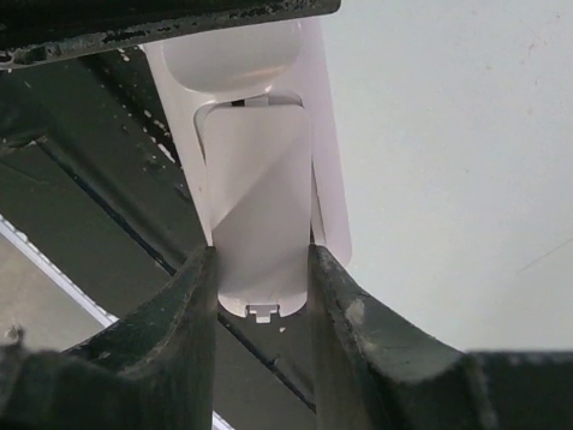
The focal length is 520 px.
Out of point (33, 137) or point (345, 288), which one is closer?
point (345, 288)

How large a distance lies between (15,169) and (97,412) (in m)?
0.339

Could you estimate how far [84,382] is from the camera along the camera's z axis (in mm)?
41

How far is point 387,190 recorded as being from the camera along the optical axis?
0.354m

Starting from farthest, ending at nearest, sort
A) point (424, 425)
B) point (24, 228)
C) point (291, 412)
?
point (291, 412) → point (24, 228) → point (424, 425)

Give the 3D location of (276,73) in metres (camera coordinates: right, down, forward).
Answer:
(-0.002, -0.035, 0.127)

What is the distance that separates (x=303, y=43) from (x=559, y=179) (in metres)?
0.292

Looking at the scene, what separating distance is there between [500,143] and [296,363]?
0.215 meters

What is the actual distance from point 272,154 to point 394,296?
0.271 meters

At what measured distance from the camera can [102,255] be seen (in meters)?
0.361

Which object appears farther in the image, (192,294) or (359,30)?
(359,30)

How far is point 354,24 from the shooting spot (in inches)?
12.47

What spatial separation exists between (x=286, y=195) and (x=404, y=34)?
22.2 cm

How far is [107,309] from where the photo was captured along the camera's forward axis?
37.5cm

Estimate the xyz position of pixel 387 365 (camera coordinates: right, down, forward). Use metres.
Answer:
(0.013, 0.019, 0.066)

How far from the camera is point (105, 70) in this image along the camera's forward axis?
0.323 meters

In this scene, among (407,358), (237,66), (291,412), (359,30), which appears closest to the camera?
(407,358)

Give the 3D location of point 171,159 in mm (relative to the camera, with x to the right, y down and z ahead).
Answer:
(-77, -37, 341)

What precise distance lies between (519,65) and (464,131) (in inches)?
2.06

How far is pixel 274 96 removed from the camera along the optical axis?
0.426 feet

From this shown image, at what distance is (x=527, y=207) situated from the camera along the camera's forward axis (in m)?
0.361

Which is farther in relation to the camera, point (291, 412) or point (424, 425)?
point (291, 412)

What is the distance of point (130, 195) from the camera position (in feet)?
1.141
